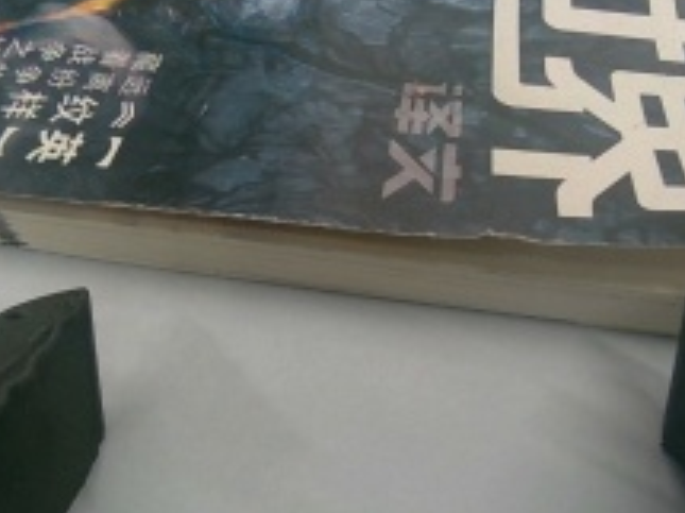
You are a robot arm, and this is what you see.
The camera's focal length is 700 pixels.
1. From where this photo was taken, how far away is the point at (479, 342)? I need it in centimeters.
11.1 cm
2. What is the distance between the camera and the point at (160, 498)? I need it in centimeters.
9.7 cm
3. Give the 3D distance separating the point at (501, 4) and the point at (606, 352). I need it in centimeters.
6.7 cm
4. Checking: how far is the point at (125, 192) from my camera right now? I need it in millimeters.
105 mm
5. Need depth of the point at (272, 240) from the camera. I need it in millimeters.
106 mm
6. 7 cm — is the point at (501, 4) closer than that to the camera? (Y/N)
N
